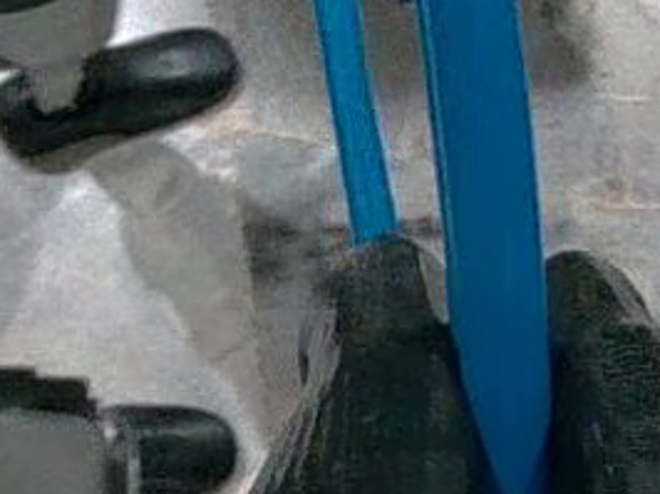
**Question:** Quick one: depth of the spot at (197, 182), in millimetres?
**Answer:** Approximately 773 mm

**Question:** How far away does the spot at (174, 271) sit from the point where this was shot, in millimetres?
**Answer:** Approximately 759 mm

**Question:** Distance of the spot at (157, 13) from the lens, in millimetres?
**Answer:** Approximately 803 mm

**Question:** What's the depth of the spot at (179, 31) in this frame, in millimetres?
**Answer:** Approximately 788 mm

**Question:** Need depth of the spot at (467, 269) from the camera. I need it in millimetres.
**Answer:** Approximately 72 mm

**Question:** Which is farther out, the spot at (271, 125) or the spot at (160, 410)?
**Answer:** The spot at (271, 125)

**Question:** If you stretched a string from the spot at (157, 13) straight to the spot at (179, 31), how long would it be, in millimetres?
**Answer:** Approximately 30 mm

